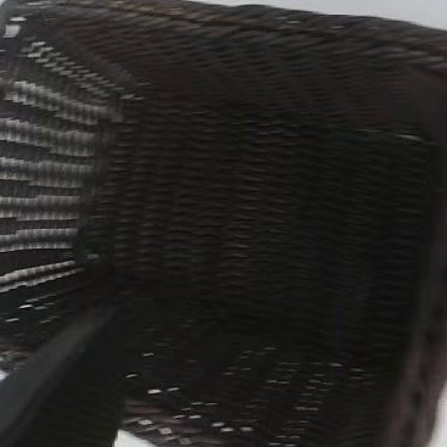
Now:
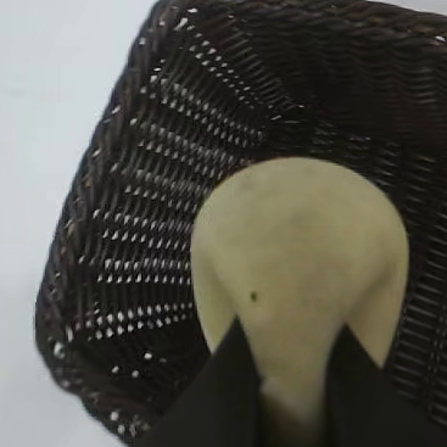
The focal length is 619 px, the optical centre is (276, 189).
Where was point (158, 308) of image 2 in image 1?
[40, 269]
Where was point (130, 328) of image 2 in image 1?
[14, 286]
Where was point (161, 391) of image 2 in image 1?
[32, 330]
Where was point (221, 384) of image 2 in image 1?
on the gripper
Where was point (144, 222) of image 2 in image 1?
[13, 200]
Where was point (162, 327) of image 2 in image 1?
[45, 282]
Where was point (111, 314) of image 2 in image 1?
out of view
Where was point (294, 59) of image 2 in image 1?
[109, 47]
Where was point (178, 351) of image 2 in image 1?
[55, 300]
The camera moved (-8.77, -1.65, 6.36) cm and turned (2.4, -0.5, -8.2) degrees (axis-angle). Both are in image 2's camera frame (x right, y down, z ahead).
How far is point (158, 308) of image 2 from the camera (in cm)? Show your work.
Match in image 1: (40, 269)
Lens distortion: small
Corrected for the turn = (40, 269) rotated by (-2.4, 0.5, 8.2) degrees = (34, 261)
Parallax in x = 34 - 158 = -124 px
Pixels from centre = 34 - 276 = -242 px
Depth = (focal length * move right - pixels from centre * move ahead) / parallax = (619 * (-8.77) - (-242) * 6.36) / (-124) = (-5428.63 - (-1539.12)) / (-124) = -3889.51 / (-124) = 31.4 cm
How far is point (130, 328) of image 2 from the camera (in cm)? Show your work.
Match in image 1: (14, 286)
Lens distortion: small
Corrected for the turn = (14, 286) rotated by (-2.4, 0.5, 8.2) degrees = (6, 274)
Parallax in x = 6 - 130 = -124 px
Pixels from centre = 6 - 276 = -270 px
Depth = (focal length * move right - pixels from centre * move ahead) / parallax = (619 * (-8.77) - (-270) * 6.36) / (-124) = (-5428.63 - (-1717.2)) / (-124) = -3711.43 / (-124) = 29.9 cm
